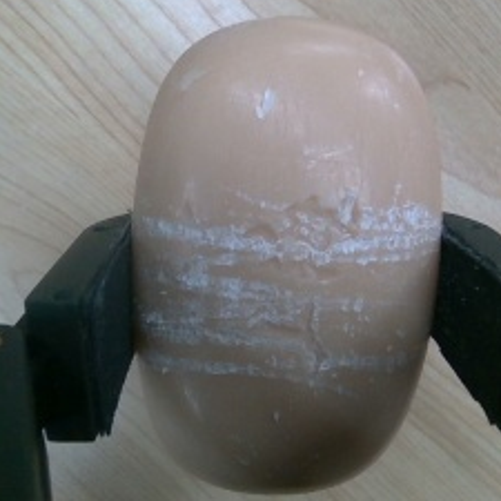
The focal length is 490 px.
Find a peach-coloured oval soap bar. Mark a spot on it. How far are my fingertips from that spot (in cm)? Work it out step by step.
Where the fingertips would meet: pixel (293, 261), depth: about 11.2 cm
Peach-coloured oval soap bar: pixel (286, 168), depth: about 6.9 cm
Ahead = object depth - fingertip depth = 6.9 - 11.2 = -4.3 cm
Right of the fingertips: about -0.4 cm
Down from the fingertips: about -1.6 cm
Total distance = sqrt(ahead^2 + right^2 + down^2) = sqrt((-4.3)^2 + (-0.4)^2 + (-1.6)^2) = 4.6 cm
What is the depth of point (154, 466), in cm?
14.5
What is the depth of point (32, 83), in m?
0.133
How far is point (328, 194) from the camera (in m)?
0.070
